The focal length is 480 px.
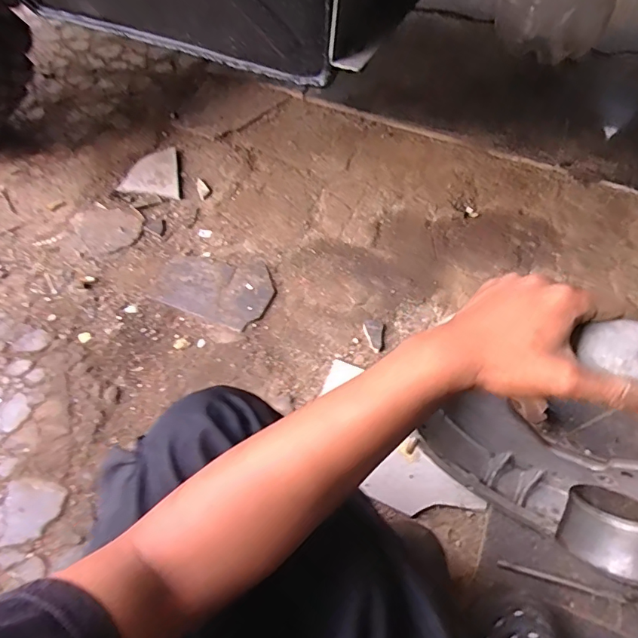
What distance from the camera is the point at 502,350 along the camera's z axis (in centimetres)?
31.9

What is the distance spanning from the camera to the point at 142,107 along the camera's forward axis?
1.057 metres

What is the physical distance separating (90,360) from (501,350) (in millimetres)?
634

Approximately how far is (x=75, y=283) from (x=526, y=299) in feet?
2.440

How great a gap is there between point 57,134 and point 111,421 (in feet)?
2.181

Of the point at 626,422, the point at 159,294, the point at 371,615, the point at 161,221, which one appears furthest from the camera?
the point at 161,221

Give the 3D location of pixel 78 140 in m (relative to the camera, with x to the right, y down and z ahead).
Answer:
(-0.520, -0.385, 1.024)

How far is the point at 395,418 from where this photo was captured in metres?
0.327

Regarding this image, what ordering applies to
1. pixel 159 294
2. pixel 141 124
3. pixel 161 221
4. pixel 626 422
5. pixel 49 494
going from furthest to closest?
1. pixel 141 124
2. pixel 161 221
3. pixel 159 294
4. pixel 626 422
5. pixel 49 494

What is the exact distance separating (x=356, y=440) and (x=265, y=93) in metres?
0.954

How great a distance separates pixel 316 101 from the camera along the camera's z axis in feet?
3.450

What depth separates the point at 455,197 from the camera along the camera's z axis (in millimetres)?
936

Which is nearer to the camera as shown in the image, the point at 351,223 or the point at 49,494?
the point at 49,494

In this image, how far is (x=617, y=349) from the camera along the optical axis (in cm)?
32.4

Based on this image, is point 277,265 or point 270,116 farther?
point 270,116

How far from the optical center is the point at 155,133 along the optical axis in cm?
104.2

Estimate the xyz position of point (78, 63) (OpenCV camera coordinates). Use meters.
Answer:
(-0.563, -0.597, 1.105)

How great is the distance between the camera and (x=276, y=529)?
1.054 feet

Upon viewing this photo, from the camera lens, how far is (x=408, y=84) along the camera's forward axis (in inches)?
41.50

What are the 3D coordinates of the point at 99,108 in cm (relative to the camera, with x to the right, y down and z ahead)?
(-48.4, -46.2, 104.3)

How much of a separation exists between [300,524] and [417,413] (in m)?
0.110

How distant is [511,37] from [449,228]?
57.2 centimetres
